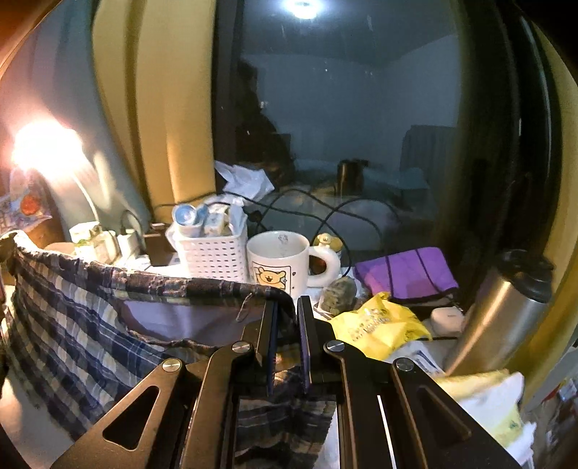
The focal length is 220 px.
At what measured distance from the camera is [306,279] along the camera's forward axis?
341mm

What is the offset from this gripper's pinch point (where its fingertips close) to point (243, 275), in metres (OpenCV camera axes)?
(-0.063, 0.009, 0.185)

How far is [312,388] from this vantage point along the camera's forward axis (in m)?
0.061

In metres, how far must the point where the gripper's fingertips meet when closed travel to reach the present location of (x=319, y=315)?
0.189

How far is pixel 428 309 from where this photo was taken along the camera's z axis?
0.271 meters

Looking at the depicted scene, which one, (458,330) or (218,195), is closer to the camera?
(458,330)

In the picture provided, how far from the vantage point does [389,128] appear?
0.381 m

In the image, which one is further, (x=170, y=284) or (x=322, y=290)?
(x=322, y=290)

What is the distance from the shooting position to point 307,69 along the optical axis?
1.003 feet

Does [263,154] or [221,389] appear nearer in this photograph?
[221,389]

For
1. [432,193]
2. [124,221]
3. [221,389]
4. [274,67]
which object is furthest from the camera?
[432,193]

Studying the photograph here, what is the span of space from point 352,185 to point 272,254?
0.213 metres

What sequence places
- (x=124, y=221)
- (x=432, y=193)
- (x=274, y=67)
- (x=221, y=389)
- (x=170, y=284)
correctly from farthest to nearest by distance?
1. (x=432, y=193)
2. (x=124, y=221)
3. (x=274, y=67)
4. (x=170, y=284)
5. (x=221, y=389)

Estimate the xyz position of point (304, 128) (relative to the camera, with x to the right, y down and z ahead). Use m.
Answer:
(0.033, -0.208, 0.362)

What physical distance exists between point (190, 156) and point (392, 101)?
404 mm

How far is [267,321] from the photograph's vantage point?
0.095 metres

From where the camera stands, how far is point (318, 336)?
0.083 metres

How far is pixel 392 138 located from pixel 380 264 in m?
0.267

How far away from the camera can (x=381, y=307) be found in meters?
0.227

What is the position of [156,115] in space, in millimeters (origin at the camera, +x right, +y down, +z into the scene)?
(-202, -199, 257)

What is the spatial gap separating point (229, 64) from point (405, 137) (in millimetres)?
383

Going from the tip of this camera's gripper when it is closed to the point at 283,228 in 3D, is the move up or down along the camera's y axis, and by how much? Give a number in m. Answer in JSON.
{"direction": "up", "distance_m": 0.065}

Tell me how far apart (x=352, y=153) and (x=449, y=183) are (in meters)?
0.298

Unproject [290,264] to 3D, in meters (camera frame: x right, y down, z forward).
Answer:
(0.005, 0.028, 0.305)

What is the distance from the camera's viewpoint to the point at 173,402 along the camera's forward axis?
0.153 ft

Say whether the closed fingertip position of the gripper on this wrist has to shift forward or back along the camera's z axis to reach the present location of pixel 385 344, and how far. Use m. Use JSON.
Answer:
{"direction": "forward", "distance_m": 0.059}

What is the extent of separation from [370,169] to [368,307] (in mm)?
297
